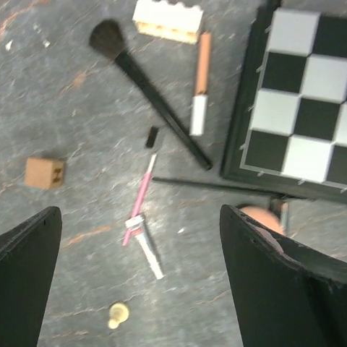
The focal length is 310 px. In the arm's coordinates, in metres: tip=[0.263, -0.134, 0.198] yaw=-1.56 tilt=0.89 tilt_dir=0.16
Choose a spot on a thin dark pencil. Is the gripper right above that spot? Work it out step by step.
Thin dark pencil: at (214, 186)
Spot straight below the gripper: (172, 191)
Gap right in the image ≈ 0.044 m
Gap up in the image ≈ 0.005 m
Image right, in the arm's axes = (cos(yaw), sin(yaw)) = (cos(-1.56), sin(-1.56)) = (0.011, -1.000)
Image up, in the arm's axes = (-sin(yaw), cos(yaw)) = (1.000, 0.011)
Move = gap right · image right + gap up · image up = 0.044 · (0.011, -1.000) + 0.005 · (1.000, 0.011) = (0.005, -0.044) m
New position = tip + move = (0.263, -0.134) + (0.005, -0.044) = (0.268, -0.178) m
Length of the move = √(0.005² + (-0.044)²) = 0.044 m
Lined up (within 0.02 m)? 0.044 ≥ 0.02, so no
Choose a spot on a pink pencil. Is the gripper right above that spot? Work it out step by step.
Pink pencil: at (141, 199)
Spot straight below the gripper: (172, 191)
Gap right in the image ≈ -0.033 m
Gap up in the image ≈ -0.009 m
Image right, in the arm's axes = (cos(yaw), sin(yaw)) = (cos(-1.56), sin(-1.56)) = (0.011, -1.000)
Image up, in the arm's axes = (-sin(yaw), cos(yaw)) = (1.000, 0.011)
Move = gap right · image right + gap up · image up = -0.033 · (0.011, -1.000) + (-0.009) · (1.000, 0.011) = (-0.009, 0.033) m
New position = tip + move = (0.263, -0.134) + (-0.009, 0.033) = (0.254, -0.101) m
Length of the move = √((-0.009)² + 0.033²) = 0.034 m
Lined up (within 0.02 m)? 0.034 ≥ 0.02, so no
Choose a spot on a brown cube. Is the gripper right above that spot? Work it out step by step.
Brown cube: at (44, 174)
Spot straight below the gripper: (172, 191)
Gap right in the image ≈ -0.132 m
Gap up in the image ≈ 0.018 m
Image right, in the arm's axes = (cos(yaw), sin(yaw)) = (cos(-1.56), sin(-1.56)) = (0.011, -1.000)
Image up, in the arm's axes = (-sin(yaw), cos(yaw)) = (1.000, 0.011)
Move = gap right · image right + gap up · image up = -0.132 · (0.011, -1.000) + 0.018 · (1.000, 0.011) = (0.017, 0.132) m
New position = tip + move = (0.263, -0.134) + (0.017, 0.132) = (0.280, -0.002) m
Length of the move = √(0.017² + 0.132²) = 0.133 m
Lined up (within 0.02 m)? 0.133 ≥ 0.02, so no
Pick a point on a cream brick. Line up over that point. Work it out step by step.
Cream brick: at (168, 17)
Spot straight below the gripper: (172, 191)
Gap right in the image ≈ 0.001 m
Gap up in the image ≈ 0.167 m
Image right, in the arm's axes = (cos(yaw), sin(yaw)) = (cos(-1.56), sin(-1.56)) = (0.011, -1.000)
Image up, in the arm's axes = (-sin(yaw), cos(yaw)) = (1.000, 0.011)
Move = gap right · image right + gap up · image up = 0.001 · (0.011, -1.000) + 0.167 · (1.000, 0.011) = (0.167, 0.001) m
New position = tip + move = (0.263, -0.134) + (0.167, 0.001) = (0.430, -0.133) m
Length of the move = √(0.167² + 0.001²) = 0.167 m
Lined up to begin with (within 0.02 m)? 0.167 ≥ 0.02, so no
